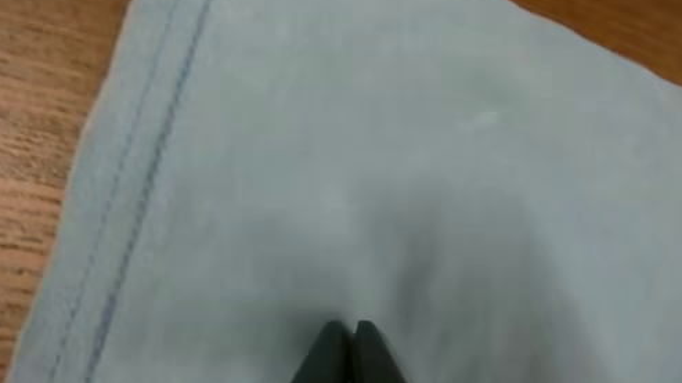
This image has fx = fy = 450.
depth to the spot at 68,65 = 0.10 m.
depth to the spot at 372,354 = 0.08 m.
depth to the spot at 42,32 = 0.10 m.
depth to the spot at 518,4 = 0.13 m.
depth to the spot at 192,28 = 0.11 m.
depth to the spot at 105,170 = 0.10 m.
